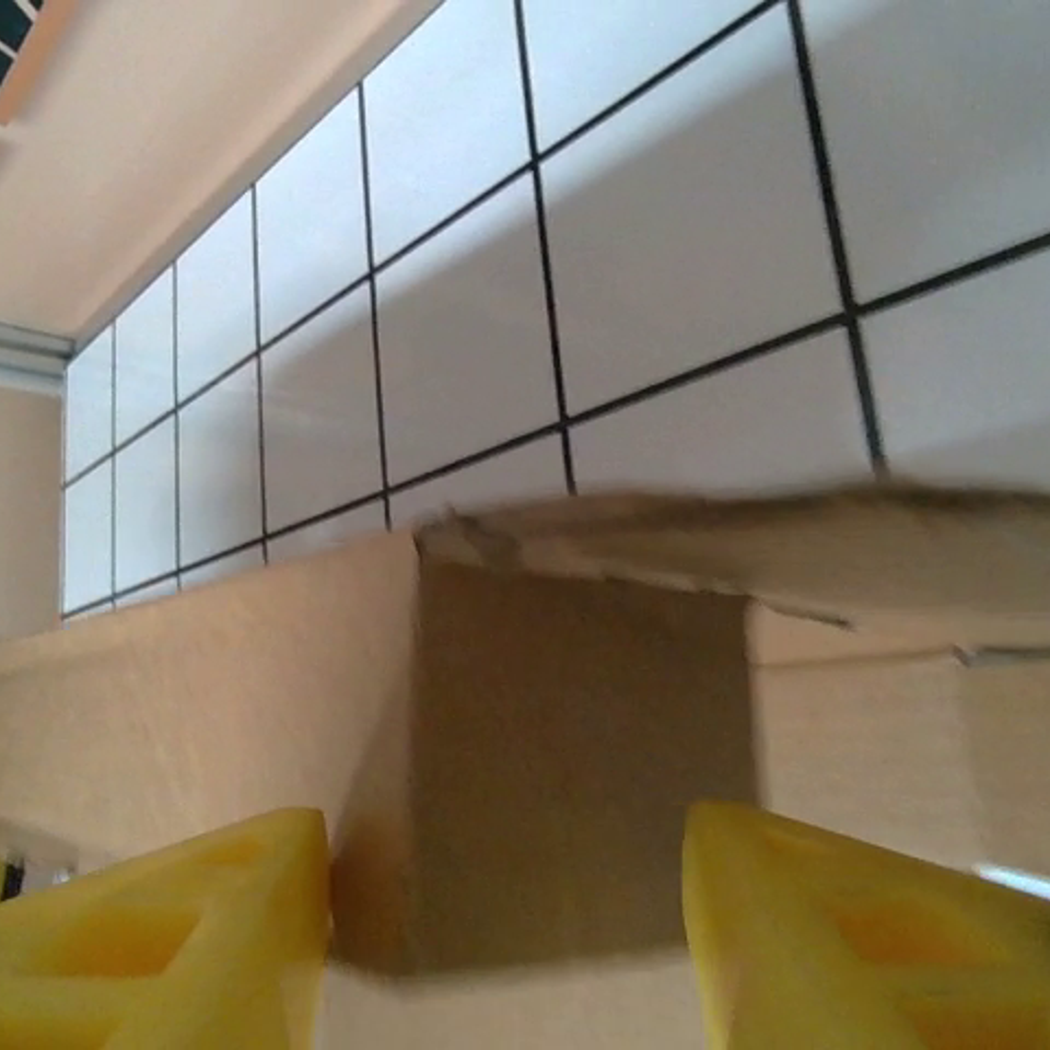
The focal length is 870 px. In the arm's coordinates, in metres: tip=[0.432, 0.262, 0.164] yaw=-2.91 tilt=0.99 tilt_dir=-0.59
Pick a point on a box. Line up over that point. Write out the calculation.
Box: at (502, 694)
Where the gripper would land: (508, 853)
Gap right in the image ≈ -0.001 m
Gap up in the image ≈ 0.017 m
Image right, in the arm's axes = (cos(yaw), sin(yaw)) = (cos(-2.91), sin(-2.91)) = (-0.973, -0.230)
Image up, in the arm's axes = (-sin(yaw), cos(yaw)) = (0.230, -0.973)
Move = gap right × image right + gap up × image up = -0.001 × (-0.973, -0.230) + 0.017 × (0.230, -0.973) = (0.005, -0.016) m
Goal = tip + move = (0.432, 0.262) + (0.005, -0.016) = (0.437, 0.246) m
Distance to move = √(0.005² + (-0.016)²) = 0.017 m
Lined up before the move (within 0.02 m)? 0.017 < 0.02, so yes
